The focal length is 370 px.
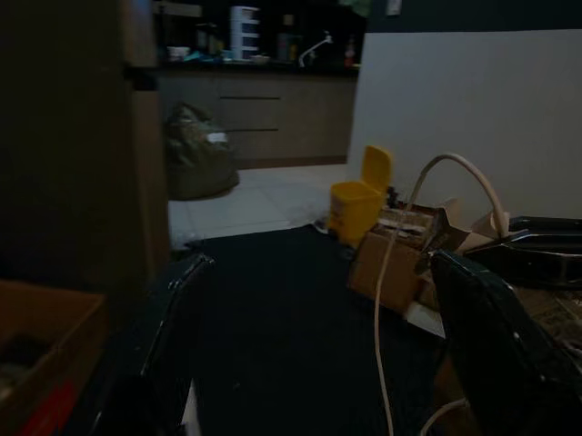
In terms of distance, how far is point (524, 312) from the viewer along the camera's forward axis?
78 mm

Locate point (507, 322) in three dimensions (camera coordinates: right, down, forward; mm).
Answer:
(43, 23, 75)

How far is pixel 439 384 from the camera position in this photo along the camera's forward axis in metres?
0.882

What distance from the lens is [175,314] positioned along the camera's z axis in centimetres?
7.9

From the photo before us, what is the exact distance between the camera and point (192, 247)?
58.76 inches

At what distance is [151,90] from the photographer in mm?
712

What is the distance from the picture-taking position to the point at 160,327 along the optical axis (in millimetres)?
74

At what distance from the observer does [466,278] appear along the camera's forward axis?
0.299 ft

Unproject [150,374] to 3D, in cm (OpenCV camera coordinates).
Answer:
(-2.7, 3.0, 6.6)

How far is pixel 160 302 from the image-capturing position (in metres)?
0.081

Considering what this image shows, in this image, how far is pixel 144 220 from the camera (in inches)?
31.46
